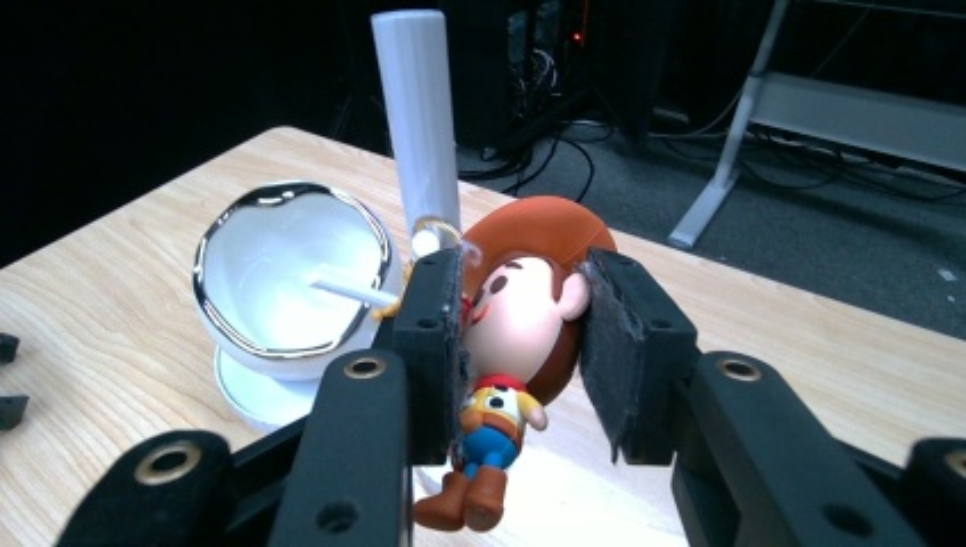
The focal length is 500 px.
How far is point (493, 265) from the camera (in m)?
0.116
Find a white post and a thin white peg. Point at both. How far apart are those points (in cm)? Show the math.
White post: pixel (418, 112), depth ≈ 14.4 cm
Thin white peg: pixel (347, 288), depth ≈ 20.4 cm
Gap in the image plane ≈ 6.5 cm
Depth gap = 20.4 - 14.4 = 6.0 cm
Distance = √(gap in the image plane² + depth gap²) = √(6.5² + 6.0²) = 8.8 cm
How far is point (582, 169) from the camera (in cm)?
175.1
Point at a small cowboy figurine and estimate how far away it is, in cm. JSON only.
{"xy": [518, 343], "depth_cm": 9.5}
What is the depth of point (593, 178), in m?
1.706
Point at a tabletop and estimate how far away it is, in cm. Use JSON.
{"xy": [103, 308], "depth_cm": 43.3}
